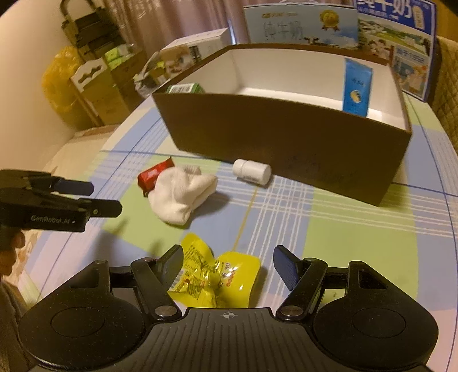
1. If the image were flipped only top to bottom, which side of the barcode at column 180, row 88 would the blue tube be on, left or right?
Right.
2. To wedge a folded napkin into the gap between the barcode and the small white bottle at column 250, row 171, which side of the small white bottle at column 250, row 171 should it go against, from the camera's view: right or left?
Left.
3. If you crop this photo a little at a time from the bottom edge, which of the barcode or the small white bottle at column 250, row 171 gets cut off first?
The small white bottle.
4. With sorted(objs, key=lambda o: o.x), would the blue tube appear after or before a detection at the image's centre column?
After.
